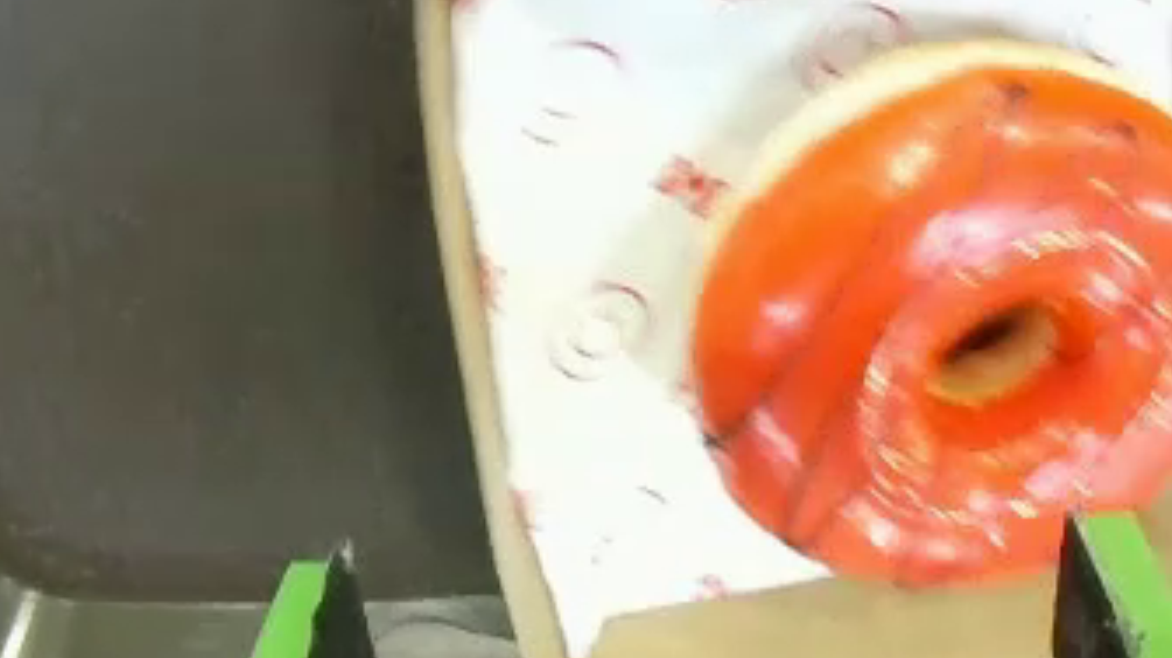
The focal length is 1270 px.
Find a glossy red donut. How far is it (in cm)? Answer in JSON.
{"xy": [970, 309], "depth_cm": 18.0}
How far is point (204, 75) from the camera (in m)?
0.19
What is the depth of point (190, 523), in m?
0.23
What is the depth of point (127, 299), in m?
0.21
